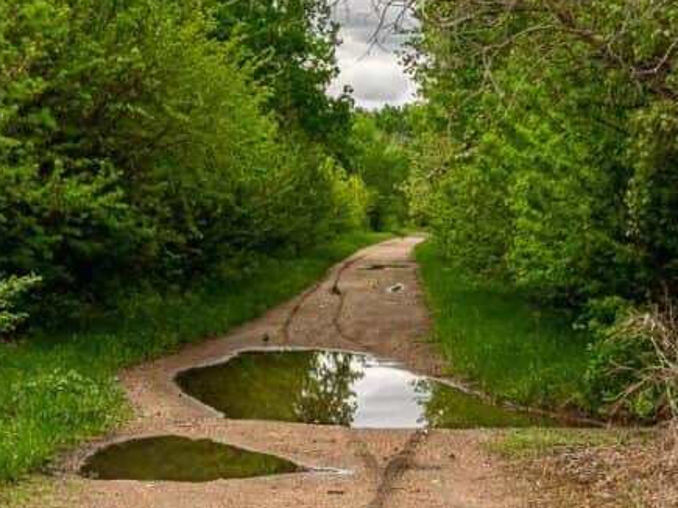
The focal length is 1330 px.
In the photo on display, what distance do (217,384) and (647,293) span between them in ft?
22.1

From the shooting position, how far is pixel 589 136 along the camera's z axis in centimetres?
1532

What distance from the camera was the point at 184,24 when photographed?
2266cm

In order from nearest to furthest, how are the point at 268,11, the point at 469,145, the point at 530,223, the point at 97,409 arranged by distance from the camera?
the point at 97,409
the point at 530,223
the point at 469,145
the point at 268,11

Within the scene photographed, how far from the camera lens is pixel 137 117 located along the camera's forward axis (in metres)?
21.1

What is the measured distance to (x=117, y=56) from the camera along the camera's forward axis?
19891mm

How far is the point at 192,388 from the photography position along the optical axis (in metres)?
18.2

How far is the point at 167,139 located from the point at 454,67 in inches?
391

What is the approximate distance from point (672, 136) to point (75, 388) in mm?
6539

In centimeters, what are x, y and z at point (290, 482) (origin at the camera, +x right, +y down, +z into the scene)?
(-38, 179, 1058)

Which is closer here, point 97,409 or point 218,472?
point 218,472

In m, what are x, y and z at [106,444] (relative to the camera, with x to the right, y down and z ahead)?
(-2.18, 1.79, 12.57)

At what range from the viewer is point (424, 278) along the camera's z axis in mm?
40835

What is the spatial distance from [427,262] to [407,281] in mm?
6887

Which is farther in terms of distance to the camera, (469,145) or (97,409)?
(469,145)

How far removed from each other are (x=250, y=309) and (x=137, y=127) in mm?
9823

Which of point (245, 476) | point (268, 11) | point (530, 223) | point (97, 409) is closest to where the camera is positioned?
point (245, 476)

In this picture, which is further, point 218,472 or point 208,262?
point 208,262

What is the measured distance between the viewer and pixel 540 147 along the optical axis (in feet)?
54.0

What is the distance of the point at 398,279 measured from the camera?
42111 millimetres

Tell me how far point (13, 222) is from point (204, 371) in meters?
3.69

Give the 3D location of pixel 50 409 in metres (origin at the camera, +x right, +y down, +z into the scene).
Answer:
(-2.79, 1.49, 12.91)

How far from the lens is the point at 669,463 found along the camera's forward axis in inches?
367
